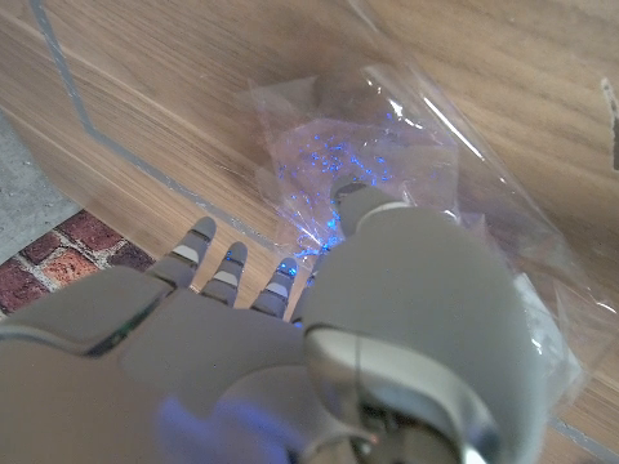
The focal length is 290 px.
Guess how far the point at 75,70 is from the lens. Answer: ~24.6 cm.
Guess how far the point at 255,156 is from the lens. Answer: ~21.3 cm.
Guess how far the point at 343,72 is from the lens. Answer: ~14.6 cm.
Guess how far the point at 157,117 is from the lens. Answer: ~23.7 cm.
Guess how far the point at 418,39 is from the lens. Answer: ~12.5 cm.
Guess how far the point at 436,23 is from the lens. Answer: ~12.0 cm.
